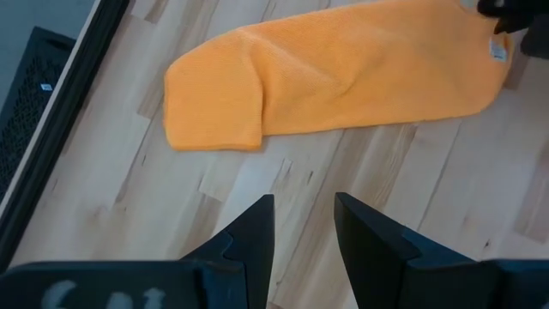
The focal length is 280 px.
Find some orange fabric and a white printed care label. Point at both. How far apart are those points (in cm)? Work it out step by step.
Orange fabric: pixel (386, 61), depth ~ 32.9 cm
White printed care label: pixel (498, 51), depth ~ 32.4 cm
Gap in the image plane ~ 13.1 cm
Depth gap = 32.9 - 32.4 = 0.5 cm
Total distance = sqrt(gap in the image plane**2 + depth gap**2) = sqrt(13.1**2 + 0.5**2) = 13.1 cm
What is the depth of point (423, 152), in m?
0.325
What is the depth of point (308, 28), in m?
0.339
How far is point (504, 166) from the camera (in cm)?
31.6
